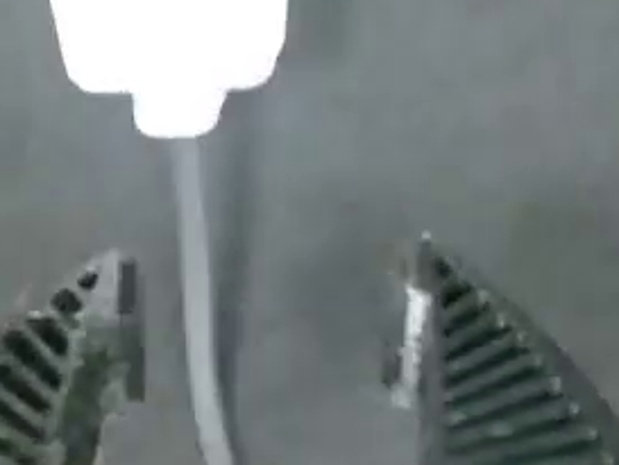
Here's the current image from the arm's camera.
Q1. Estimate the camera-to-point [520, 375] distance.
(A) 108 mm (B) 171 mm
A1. (A) 108 mm

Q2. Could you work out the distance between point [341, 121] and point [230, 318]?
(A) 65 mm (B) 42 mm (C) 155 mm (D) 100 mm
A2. (B) 42 mm

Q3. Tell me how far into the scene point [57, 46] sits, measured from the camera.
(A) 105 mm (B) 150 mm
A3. (B) 150 mm

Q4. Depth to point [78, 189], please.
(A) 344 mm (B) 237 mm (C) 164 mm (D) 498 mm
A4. (C) 164 mm

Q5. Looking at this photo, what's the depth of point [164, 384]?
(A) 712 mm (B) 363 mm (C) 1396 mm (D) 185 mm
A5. (D) 185 mm

